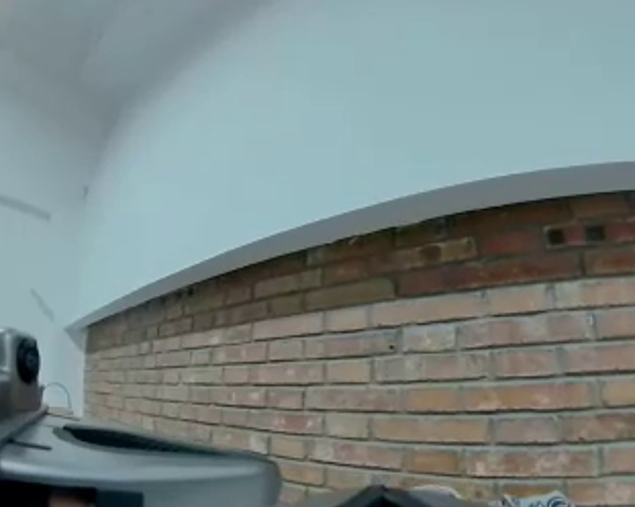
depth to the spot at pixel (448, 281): 0.55 meters
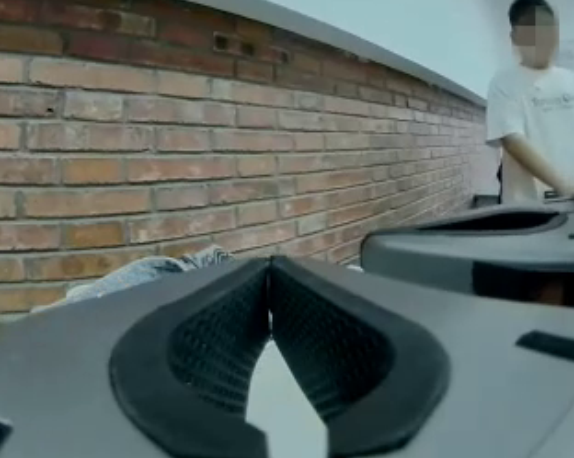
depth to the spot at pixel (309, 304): 0.09 meters
